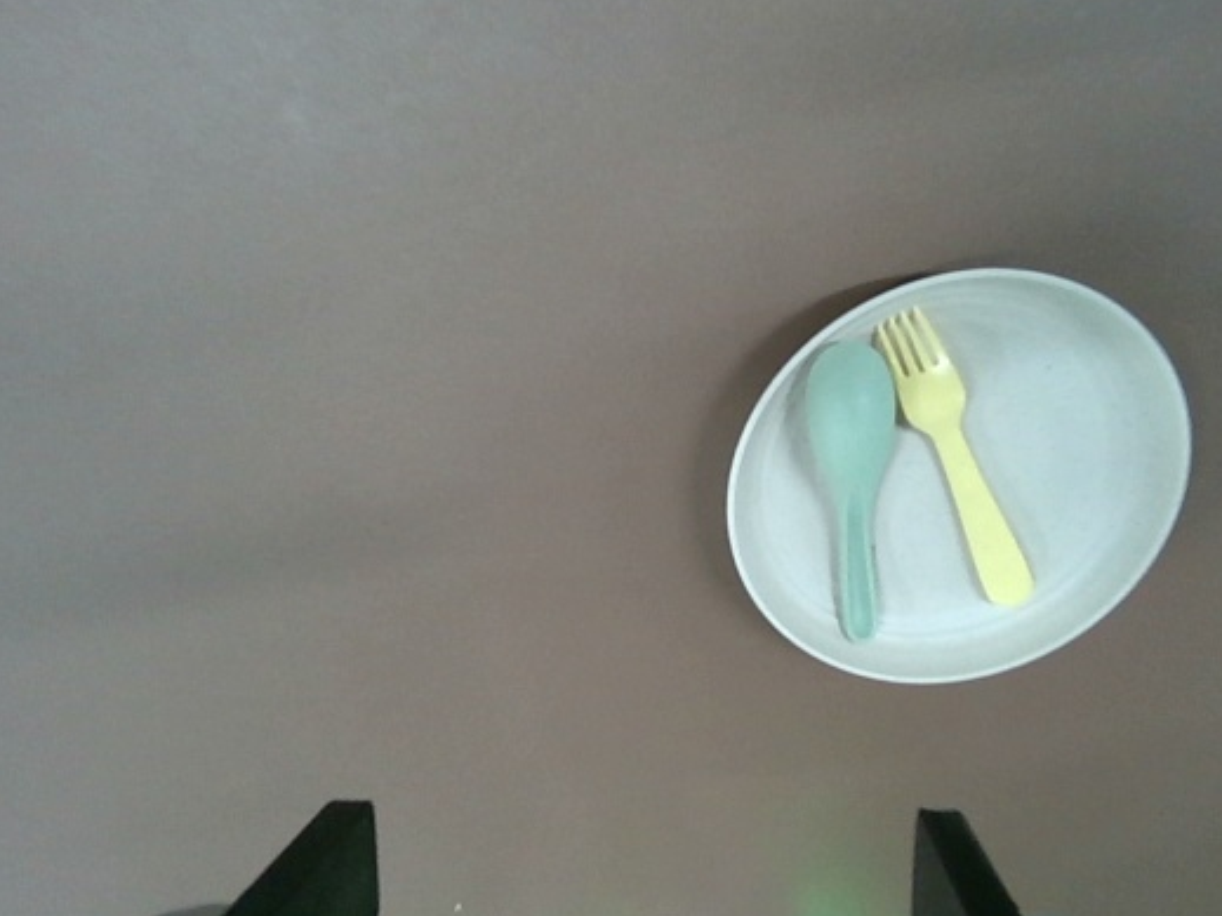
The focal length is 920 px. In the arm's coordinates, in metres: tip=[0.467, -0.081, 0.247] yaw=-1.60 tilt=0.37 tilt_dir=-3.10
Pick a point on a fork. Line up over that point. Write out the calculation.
Fork: pixel (928, 387)
Going straight down, the gripper lands at: (661, 400)
Offset right in the picture ≈ 0.110 m
Offset up in the picture ≈ 0.008 m
Picture right, in the arm's axes = (cos(yaw), sin(yaw)) = (cos(-1.60), sin(-1.60)) = (-0.029, -1.000)
Picture up, in the arm's axes = (-sin(yaw), cos(yaw)) = (1.000, -0.029)
Move = offset right × picture right + offset up × picture up = 0.110 × (-0.029, -1.000) + 0.008 × (1.000, -0.029) = (0.005, -0.110) m
Goal = tip + move = (0.467, -0.081) + (0.005, -0.110) = (0.472, -0.191) m
Length of the move = √(0.005² + (-0.110)²) = 0.110 m
Already lined up (within 0.02 m)? 0.110 ≥ 0.02, so no
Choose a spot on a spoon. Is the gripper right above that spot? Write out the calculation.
Spoon: pixel (851, 394)
Going straight down, the gripper lands at: (661, 400)
Offset right in the picture ≈ 0.077 m
Offset up in the picture ≈ 0.008 m
Picture right, in the arm's axes = (cos(yaw), sin(yaw)) = (cos(-1.60), sin(-1.60)) = (-0.029, -1.000)
Picture up, in the arm's axes = (-sin(yaw), cos(yaw)) = (1.000, -0.029)
Move = offset right × picture right + offset up × picture up = 0.077 × (-0.029, -1.000) + 0.008 × (1.000, -0.029) = (0.006, -0.077) m
Goal = tip + move = (0.467, -0.081) + (0.006, -0.077) = (0.473, -0.158) m
Length of the move = √(0.006² + (-0.077)²) = 0.077 m
Lined up (within 0.02 m)? 0.077 ≥ 0.02, so no
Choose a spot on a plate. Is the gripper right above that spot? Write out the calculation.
Plate: pixel (1077, 422)
Going straight down, the gripper lands at: (661, 400)
Offset right in the picture ≈ 0.182 m
Offset up in the picture ≈ -0.015 m
Picture right, in the arm's axes = (cos(yaw), sin(yaw)) = (cos(-1.60), sin(-1.60)) = (-0.029, -1.000)
Picture up, in the arm's axes = (-sin(yaw), cos(yaw)) = (1.000, -0.029)
Move = offset right × picture right + offset up × picture up = 0.182 × (-0.029, -1.000) + (-0.015) × (1.000, -0.029) = (-0.020, -0.182) m
Goal = tip + move = (0.467, -0.081) + (-0.020, -0.182) = (0.447, -0.263) m
Length of the move = √((-0.020)² + (-0.182)²) = 0.183 m
Lined up (within 0.02 m)? 0.183 ≥ 0.02, so no
